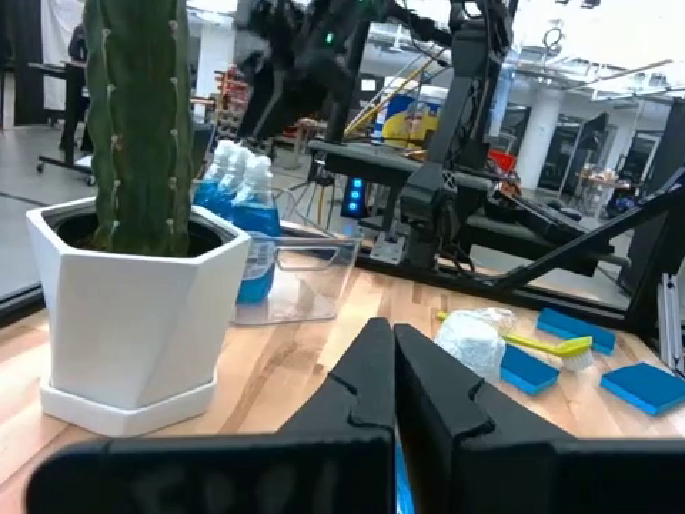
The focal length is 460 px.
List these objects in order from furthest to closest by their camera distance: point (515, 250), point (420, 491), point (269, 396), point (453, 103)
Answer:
point (515, 250), point (453, 103), point (269, 396), point (420, 491)

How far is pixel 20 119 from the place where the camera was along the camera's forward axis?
447.1 centimetres

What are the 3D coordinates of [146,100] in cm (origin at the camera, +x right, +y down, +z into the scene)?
(-11.6, -9.2, 27.5)

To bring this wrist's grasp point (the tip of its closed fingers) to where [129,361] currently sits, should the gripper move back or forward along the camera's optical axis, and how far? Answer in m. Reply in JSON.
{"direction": "forward", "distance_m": 0.209}

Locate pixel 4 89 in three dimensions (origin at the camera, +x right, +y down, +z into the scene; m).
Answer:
(-3.097, -1.539, 4.298)

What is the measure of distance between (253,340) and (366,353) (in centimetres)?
40.4

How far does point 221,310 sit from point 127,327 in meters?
0.069

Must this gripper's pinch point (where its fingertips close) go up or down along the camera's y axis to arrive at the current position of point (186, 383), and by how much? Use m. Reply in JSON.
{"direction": "down", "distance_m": 0.074}

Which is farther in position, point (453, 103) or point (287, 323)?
point (453, 103)

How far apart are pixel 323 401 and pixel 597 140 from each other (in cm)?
448.5

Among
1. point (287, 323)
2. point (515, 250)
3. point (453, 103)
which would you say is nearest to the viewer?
point (287, 323)

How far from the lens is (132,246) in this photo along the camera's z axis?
32.4 cm

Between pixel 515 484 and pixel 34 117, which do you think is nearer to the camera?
pixel 515 484

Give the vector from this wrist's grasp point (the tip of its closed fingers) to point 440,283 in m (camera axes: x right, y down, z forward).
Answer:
(0.148, 0.023, 0.650)

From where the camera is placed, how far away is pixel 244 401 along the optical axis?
1.278 ft

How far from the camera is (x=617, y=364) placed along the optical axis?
24.53 inches

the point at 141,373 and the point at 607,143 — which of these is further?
the point at 607,143

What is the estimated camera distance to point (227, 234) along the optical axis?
36.3 cm

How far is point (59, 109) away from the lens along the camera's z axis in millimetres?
4695

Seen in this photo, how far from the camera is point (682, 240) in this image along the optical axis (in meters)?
0.681

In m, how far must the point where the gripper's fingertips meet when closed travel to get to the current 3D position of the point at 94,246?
0.285

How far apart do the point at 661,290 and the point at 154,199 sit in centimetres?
74.1

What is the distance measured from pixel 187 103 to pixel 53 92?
5.317 m

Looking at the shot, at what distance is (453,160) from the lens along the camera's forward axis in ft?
2.317

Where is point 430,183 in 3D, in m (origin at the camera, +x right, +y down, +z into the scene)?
(0.132, -0.110, 0.690)

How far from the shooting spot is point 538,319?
28.26 inches

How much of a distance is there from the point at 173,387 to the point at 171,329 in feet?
0.164
